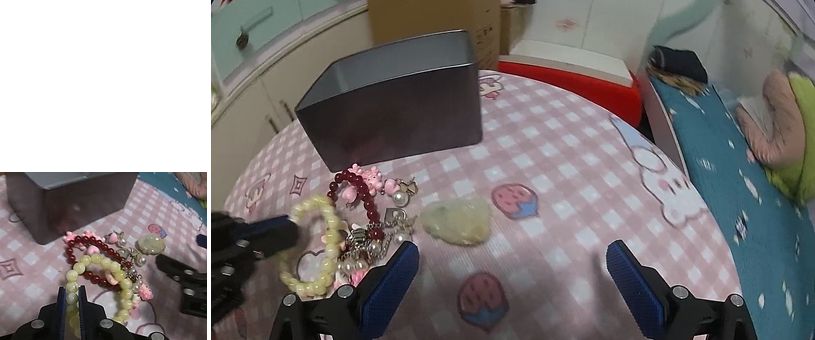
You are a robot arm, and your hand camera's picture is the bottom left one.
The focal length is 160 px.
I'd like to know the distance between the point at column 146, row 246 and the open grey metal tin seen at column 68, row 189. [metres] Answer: Roughly 0.115 m.
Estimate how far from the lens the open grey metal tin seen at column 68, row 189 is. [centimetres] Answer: 12.4 cm, roughly.
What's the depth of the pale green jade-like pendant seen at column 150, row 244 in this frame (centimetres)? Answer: It's about 19.8 cm away.
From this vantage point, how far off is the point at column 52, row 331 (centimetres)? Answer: That's 7.1 cm.
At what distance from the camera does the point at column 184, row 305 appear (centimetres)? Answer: Roughly 12.0 cm.
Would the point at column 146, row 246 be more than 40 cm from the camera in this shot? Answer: No.
